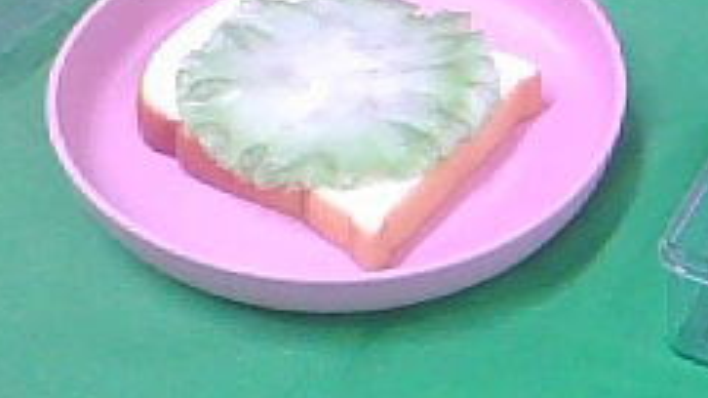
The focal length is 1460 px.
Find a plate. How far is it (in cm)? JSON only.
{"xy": [223, 244], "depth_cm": 49.9}
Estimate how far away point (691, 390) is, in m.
0.463
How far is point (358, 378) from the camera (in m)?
0.464
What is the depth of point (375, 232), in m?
0.483
